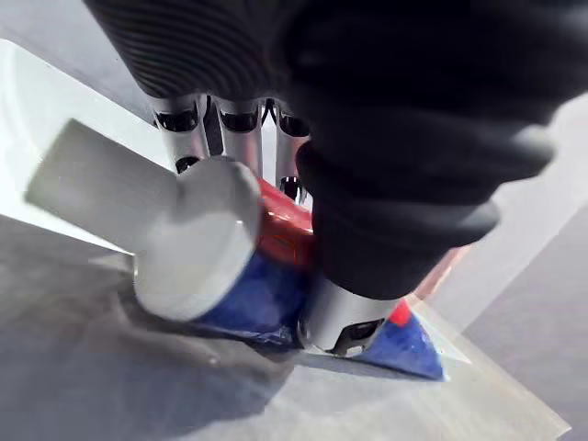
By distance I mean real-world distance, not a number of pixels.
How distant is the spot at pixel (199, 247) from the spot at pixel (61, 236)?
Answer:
6.0 centimeters
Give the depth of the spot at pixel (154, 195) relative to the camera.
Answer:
7.4 centimeters
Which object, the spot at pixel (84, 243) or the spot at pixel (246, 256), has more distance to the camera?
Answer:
the spot at pixel (84, 243)
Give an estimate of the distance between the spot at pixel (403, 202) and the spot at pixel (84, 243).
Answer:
10.9 centimeters
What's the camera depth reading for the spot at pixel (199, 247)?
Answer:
7.6 centimeters
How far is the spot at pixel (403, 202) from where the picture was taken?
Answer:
5.8 centimeters
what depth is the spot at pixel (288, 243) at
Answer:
8.9 centimeters
